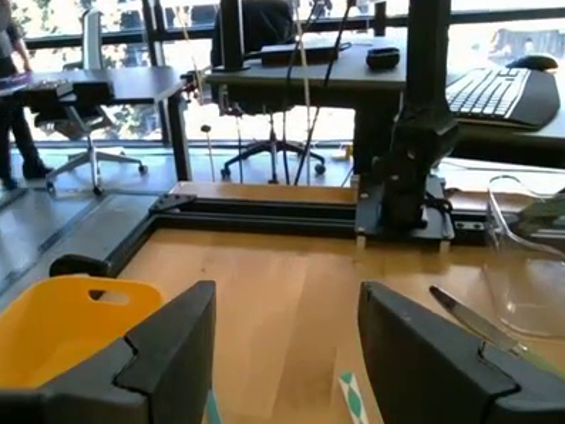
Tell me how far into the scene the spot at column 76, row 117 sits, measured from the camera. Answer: 262.8 cm
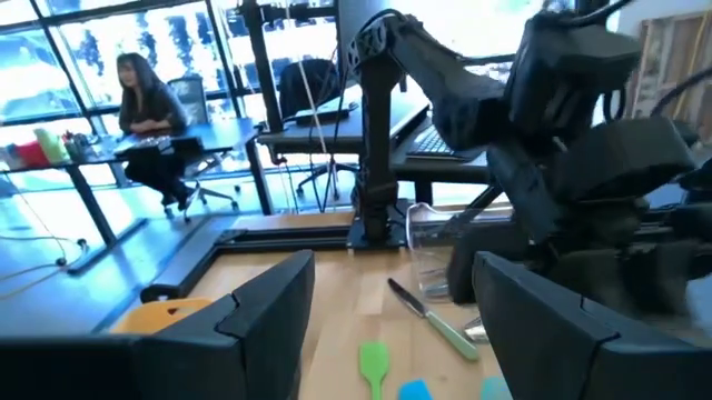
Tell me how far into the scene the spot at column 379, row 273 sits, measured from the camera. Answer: 68.4 cm
